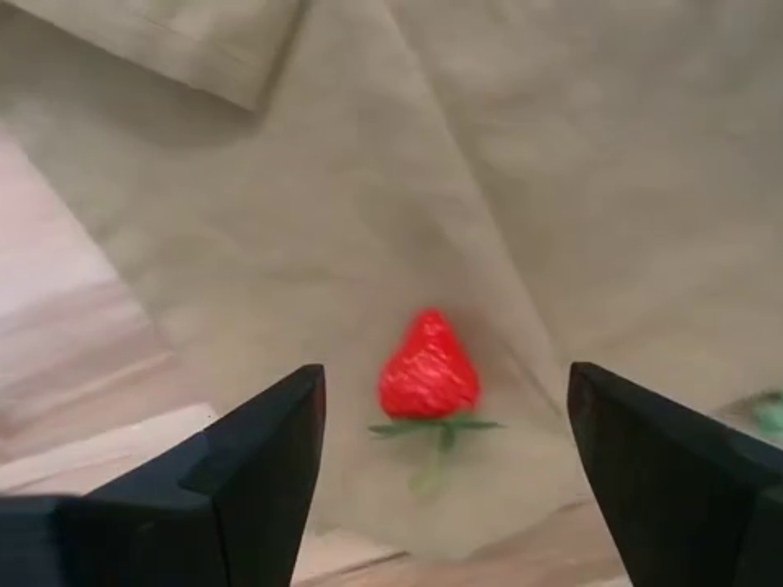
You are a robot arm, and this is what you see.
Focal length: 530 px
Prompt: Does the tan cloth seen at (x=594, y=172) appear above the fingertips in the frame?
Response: yes

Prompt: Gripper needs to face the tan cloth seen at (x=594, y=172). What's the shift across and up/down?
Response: 4.7 centimeters right, 3.4 centimeters up

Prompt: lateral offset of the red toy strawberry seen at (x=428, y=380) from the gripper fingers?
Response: 0.3 centimeters left

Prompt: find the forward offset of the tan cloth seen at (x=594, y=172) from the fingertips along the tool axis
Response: 6.5 centimeters

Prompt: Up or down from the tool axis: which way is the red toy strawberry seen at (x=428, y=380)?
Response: down

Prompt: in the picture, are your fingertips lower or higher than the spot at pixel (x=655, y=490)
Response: higher

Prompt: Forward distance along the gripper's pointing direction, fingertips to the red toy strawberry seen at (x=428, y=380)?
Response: 4.4 centimeters

